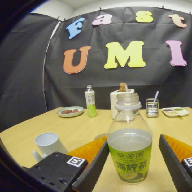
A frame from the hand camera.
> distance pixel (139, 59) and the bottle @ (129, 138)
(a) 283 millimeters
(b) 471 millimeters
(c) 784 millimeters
(c)
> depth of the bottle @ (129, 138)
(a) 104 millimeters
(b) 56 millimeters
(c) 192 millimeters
(a)
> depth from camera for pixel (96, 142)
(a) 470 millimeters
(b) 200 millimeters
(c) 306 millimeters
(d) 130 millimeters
(d)
